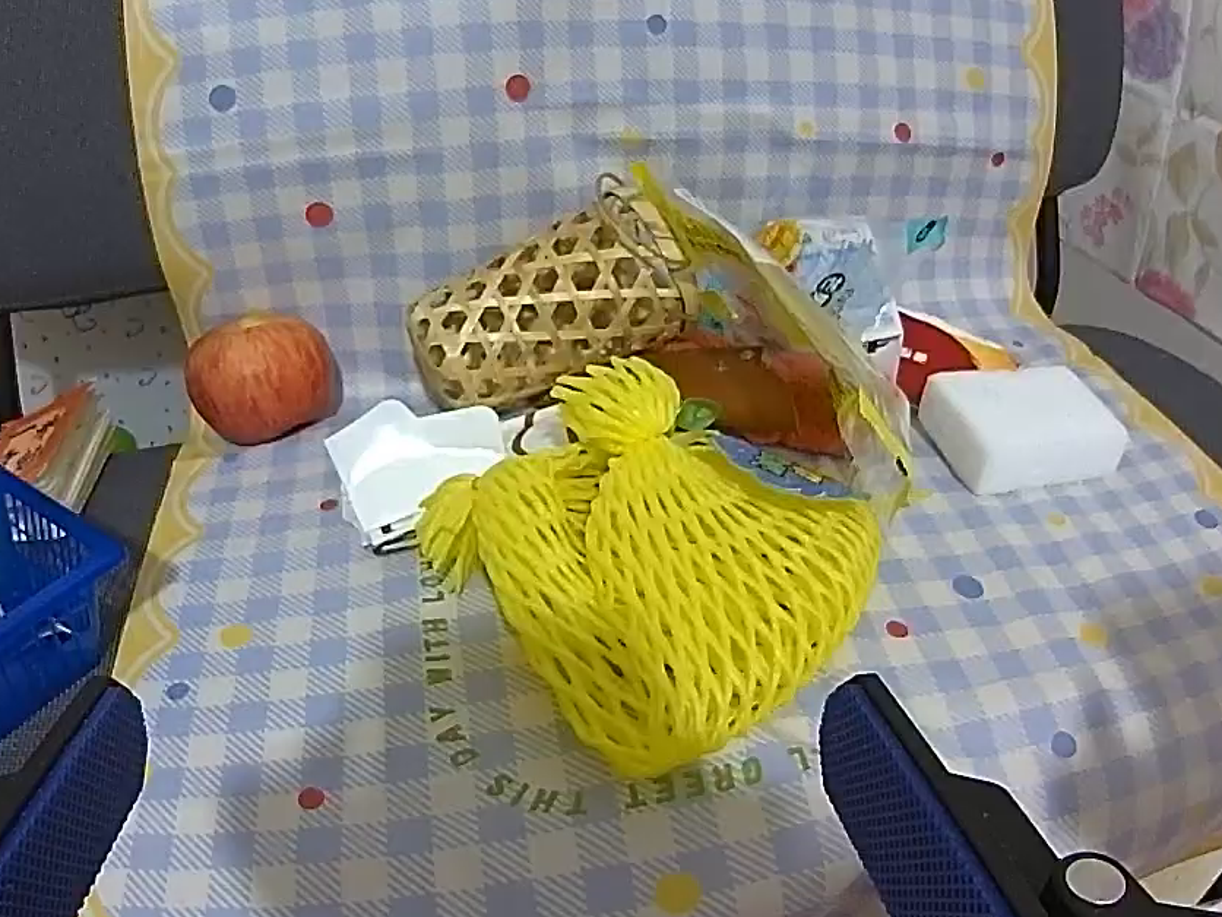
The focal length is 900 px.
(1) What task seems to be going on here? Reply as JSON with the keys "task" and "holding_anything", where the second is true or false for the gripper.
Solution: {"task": "picking up or sorting assorted items on a cloth-covered seat", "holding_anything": false}
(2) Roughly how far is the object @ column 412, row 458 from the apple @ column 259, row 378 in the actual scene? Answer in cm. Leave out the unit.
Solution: 11.9
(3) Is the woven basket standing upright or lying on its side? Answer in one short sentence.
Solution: The woven basket is lying on its side.
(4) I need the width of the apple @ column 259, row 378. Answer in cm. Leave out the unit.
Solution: 8.1
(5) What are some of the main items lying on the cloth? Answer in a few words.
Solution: Apple, woven basket, yellow foam netting, white block, clear packet, white papers
